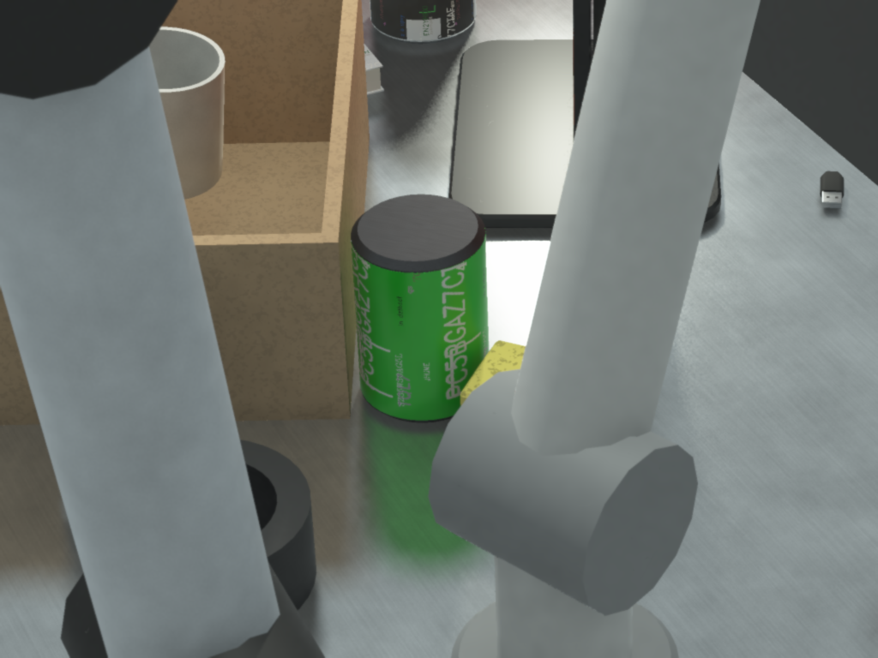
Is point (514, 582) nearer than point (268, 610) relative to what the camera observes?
No

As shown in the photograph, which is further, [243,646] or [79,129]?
[243,646]

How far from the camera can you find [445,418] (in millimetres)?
1485

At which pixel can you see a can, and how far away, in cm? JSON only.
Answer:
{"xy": [419, 304], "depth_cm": 143.7}

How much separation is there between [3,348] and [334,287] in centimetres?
19.0

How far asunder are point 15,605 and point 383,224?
0.29 meters

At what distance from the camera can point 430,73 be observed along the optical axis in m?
1.80

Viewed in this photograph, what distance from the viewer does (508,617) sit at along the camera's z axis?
1.24 meters

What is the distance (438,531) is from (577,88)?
0.25m

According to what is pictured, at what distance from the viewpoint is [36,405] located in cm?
102.2

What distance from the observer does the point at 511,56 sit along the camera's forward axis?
1797 millimetres

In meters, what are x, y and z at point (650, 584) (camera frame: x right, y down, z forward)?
(0.097, 0.118, 1.223)

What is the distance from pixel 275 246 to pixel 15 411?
0.19 meters

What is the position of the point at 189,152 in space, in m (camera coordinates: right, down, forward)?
(-0.148, -0.105, 1.569)

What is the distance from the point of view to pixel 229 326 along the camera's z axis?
145.9 cm

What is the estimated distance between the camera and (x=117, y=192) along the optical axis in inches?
37.19

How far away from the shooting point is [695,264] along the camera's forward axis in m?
1.61

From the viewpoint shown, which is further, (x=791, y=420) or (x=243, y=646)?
(x=791, y=420)
